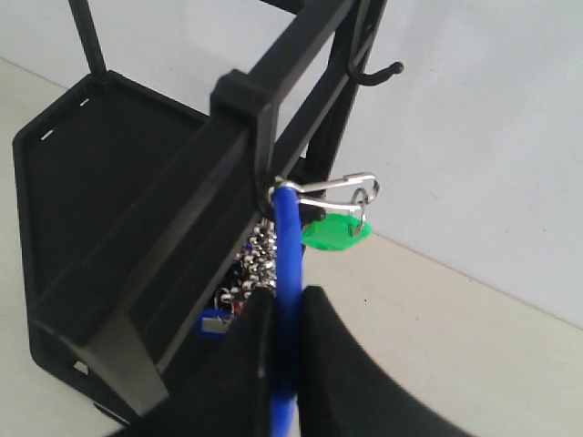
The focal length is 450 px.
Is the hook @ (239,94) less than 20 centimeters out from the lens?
Yes.
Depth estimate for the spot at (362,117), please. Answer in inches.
The depth is 16.8 inches.
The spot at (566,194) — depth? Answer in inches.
15.3 inches.
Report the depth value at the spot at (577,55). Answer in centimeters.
30.5 centimeters or so.
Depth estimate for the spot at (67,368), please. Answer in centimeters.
Its depth is about 27.6 centimeters.
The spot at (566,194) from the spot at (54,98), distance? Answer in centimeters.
approx 62.5 centimeters
